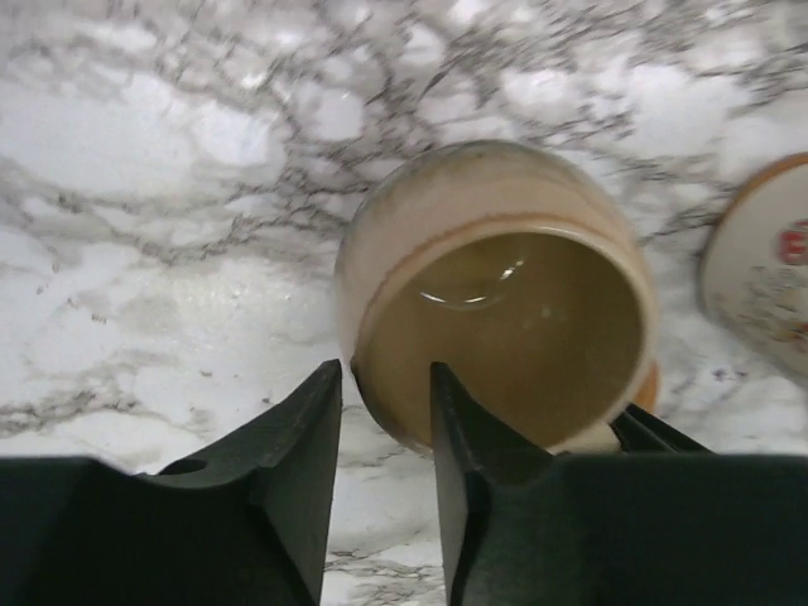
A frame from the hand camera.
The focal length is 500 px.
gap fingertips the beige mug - 7.9 cm
